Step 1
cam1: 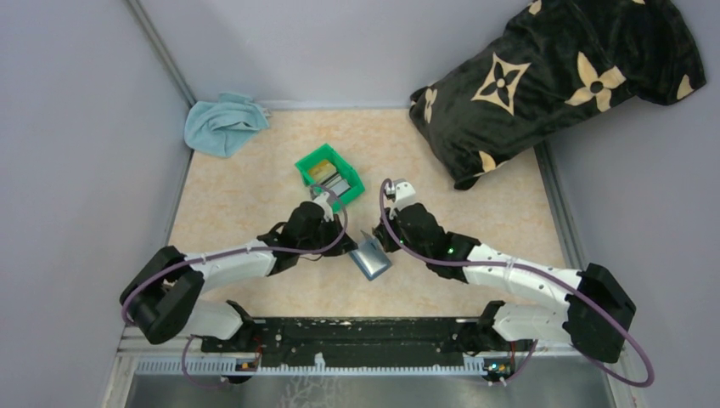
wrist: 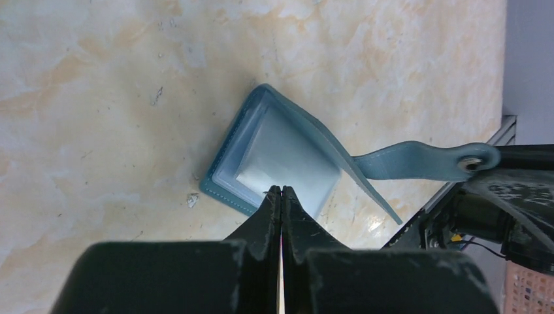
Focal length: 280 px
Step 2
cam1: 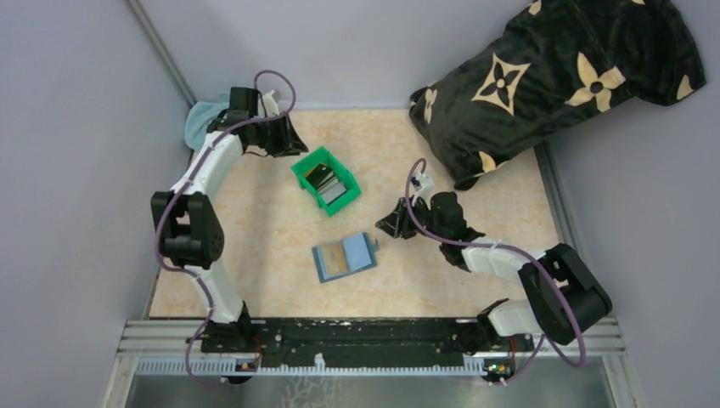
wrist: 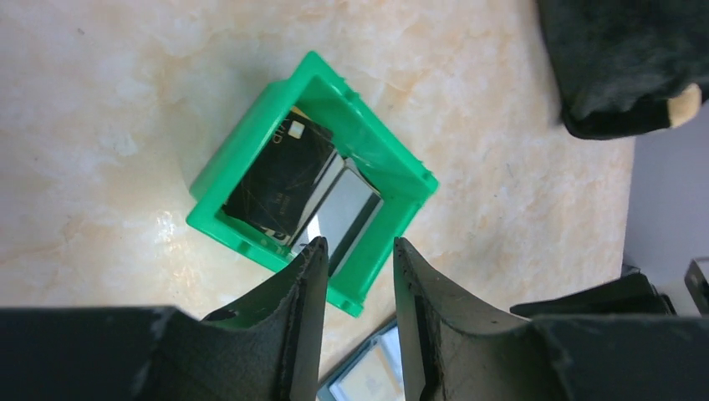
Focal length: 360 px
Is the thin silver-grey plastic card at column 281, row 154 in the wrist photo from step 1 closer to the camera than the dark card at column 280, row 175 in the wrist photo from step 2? yep
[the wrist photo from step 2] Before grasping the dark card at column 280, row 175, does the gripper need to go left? yep
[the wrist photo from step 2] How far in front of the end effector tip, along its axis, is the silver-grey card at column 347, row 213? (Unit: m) approx. 0.115 meters
